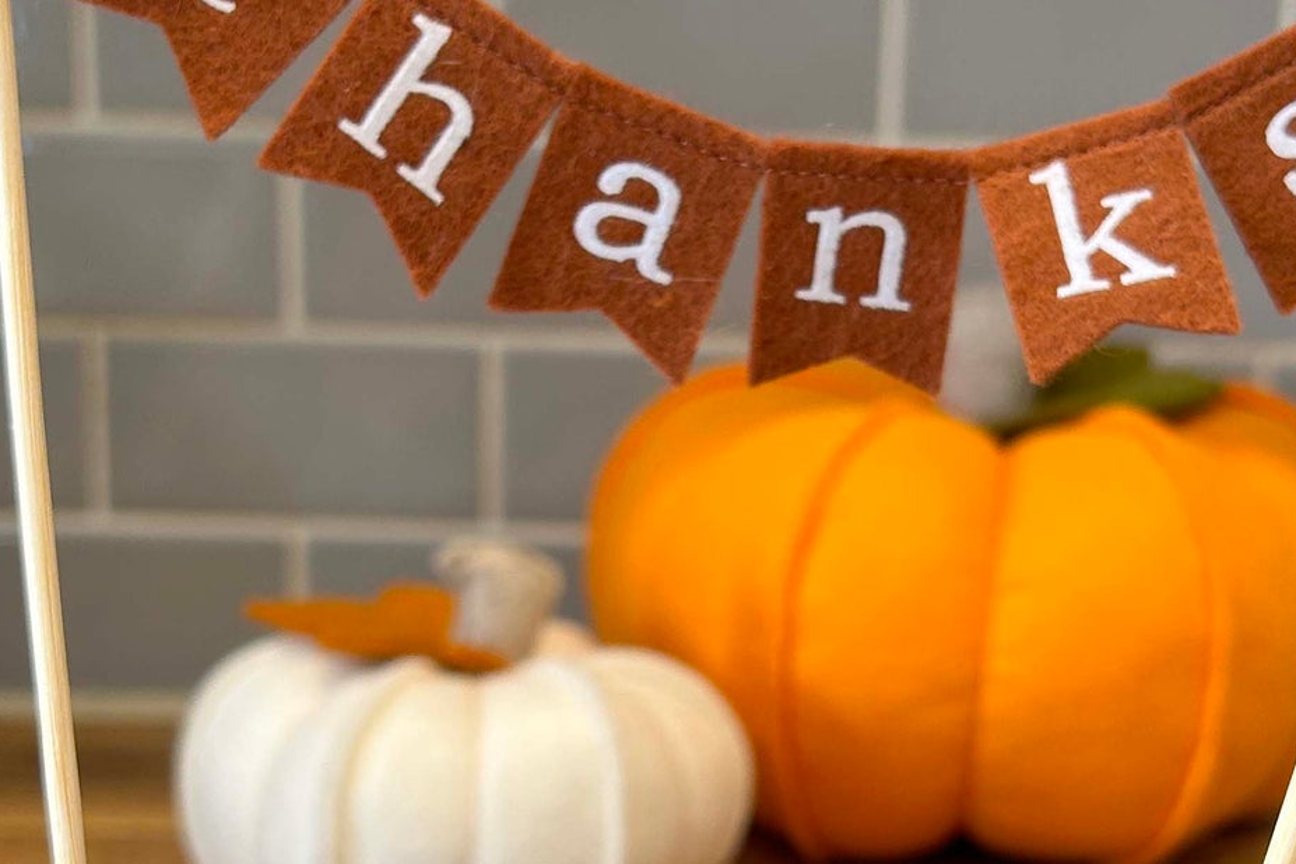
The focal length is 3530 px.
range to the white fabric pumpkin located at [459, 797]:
63.6 cm
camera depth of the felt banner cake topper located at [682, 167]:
49.2 cm
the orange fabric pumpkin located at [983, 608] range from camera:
67.9 cm
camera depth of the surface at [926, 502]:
67.8 cm
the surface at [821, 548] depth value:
68.2 cm
